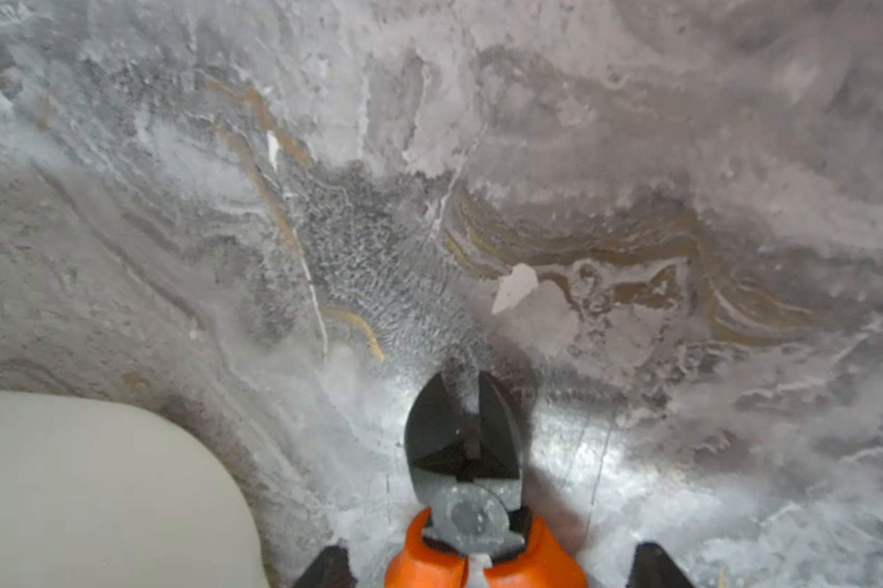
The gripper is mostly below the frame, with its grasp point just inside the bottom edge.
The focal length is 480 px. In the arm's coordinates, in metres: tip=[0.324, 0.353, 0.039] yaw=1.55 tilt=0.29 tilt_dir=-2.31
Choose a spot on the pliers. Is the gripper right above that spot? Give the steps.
Pliers: at (467, 480)
Going straight down, the gripper lands at: (512, 530)
Offset right in the picture ~ -0.010 m
Offset up in the picture ~ 0.010 m
Picture right, in the arm's axes = (cos(yaw), sin(yaw)) = (cos(1.55), sin(1.55)) = (0.021, 1.000)
Picture up, in the arm's axes = (-sin(yaw), cos(yaw)) = (-1.000, 0.021)
Move = offset right * picture right + offset up * picture up = -0.010 * (0.021, 1.000) + 0.010 * (-1.000, 0.021) = (-0.010, -0.010) m
Target = tip + move = (0.324, 0.353) + (-0.010, -0.010) = (0.314, 0.343) m
Length of the move = sqrt((-0.010)**2 + (-0.010)**2) = 0.014 m
Lined up (within 0.02 m)? 0.014 < 0.02, so yes
